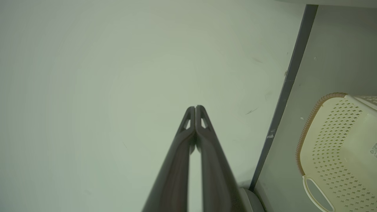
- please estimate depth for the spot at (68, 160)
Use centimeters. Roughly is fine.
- 62 cm
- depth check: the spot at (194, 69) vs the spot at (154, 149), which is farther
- The spot at (154, 149)
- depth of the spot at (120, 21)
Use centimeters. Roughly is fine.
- 47 cm
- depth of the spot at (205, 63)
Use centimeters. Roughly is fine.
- 56 cm
